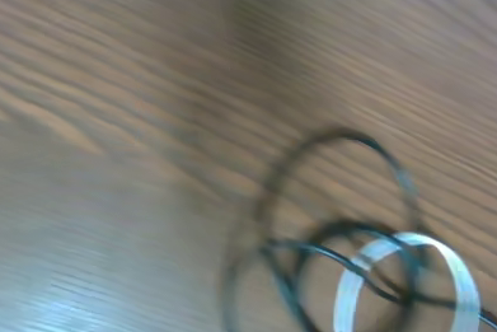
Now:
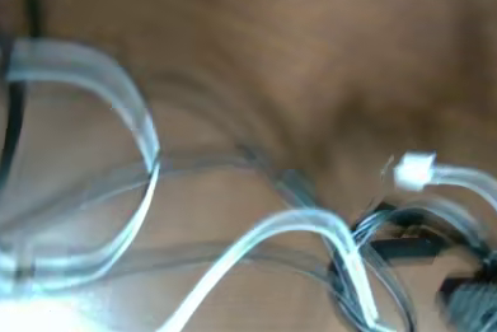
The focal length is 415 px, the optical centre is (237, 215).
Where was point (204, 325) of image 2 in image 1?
out of view
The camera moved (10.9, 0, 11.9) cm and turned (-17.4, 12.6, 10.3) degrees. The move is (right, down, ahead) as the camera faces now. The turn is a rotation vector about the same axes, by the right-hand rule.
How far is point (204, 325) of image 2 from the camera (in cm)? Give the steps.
In image 1: out of view, so can't triangulate
Depth ~ 26.3 cm
